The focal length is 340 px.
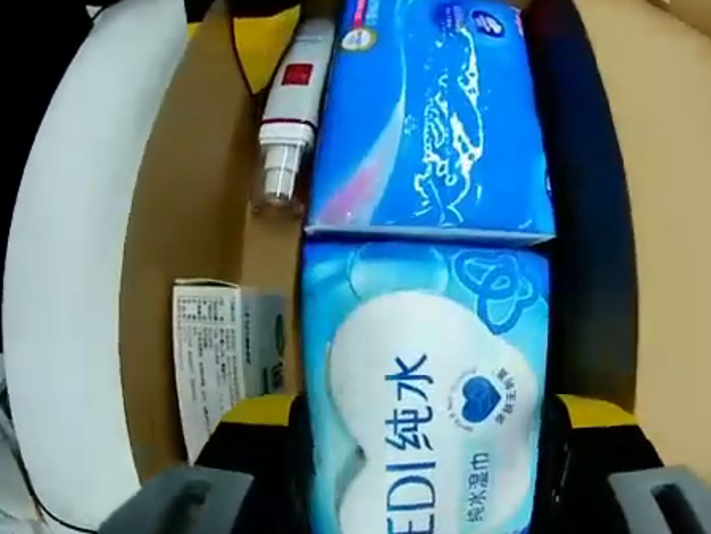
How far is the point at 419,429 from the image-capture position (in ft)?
0.326

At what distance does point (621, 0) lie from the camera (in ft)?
0.294

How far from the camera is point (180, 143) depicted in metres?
0.108

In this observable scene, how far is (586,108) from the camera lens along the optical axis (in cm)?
9.7

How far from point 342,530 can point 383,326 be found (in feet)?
0.261

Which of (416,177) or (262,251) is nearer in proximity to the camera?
(416,177)

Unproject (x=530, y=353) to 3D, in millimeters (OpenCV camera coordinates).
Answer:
(63, 33, 108)

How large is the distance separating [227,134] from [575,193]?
6.09 inches

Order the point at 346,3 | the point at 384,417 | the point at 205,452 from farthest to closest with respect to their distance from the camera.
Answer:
the point at 346,3
the point at 384,417
the point at 205,452

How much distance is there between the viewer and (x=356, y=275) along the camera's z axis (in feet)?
0.396

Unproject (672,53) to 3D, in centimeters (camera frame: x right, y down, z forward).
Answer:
(15.4, -10.9, 8.4)

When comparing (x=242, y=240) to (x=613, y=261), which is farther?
(x=242, y=240)

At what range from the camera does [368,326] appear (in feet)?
0.352

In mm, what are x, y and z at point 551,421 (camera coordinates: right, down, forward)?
(61, 52, 87)

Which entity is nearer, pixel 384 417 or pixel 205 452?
pixel 205 452

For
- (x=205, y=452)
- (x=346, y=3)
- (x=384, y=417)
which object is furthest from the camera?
(x=346, y=3)

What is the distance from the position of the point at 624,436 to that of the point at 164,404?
0.144 m

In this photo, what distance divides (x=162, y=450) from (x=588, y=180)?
18.5cm

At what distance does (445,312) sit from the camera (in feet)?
0.354

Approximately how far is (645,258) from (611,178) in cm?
3.1

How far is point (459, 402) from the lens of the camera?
10.1 cm

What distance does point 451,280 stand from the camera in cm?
11.8

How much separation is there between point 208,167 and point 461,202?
0.349ft
